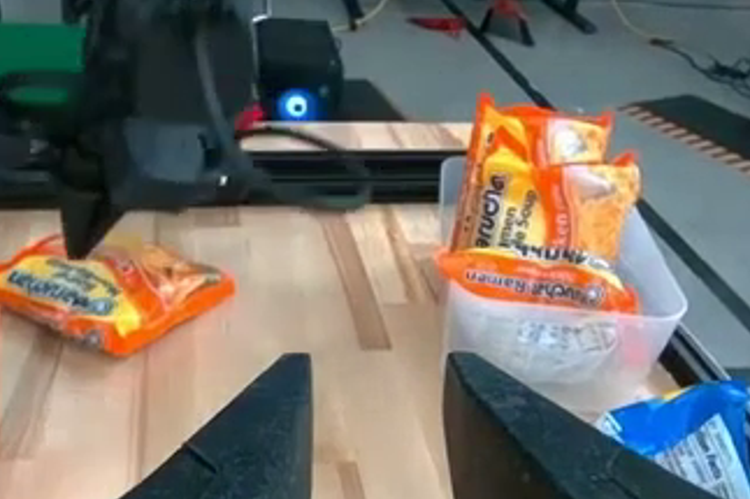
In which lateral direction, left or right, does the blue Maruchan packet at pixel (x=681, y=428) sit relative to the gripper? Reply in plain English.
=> To center on the blue Maruchan packet at pixel (x=681, y=428), the arm must translate right.
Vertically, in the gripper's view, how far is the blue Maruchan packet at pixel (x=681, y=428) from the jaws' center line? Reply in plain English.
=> Measured in the wrist cam image, the blue Maruchan packet at pixel (x=681, y=428)'s vertical distance from the end effector's aim line is 105 mm down.
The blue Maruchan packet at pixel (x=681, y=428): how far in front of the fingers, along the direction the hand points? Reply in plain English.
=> Moving straight along its axis, the tool tip reaches the level of the blue Maruchan packet at pixel (x=681, y=428) after 153 mm.
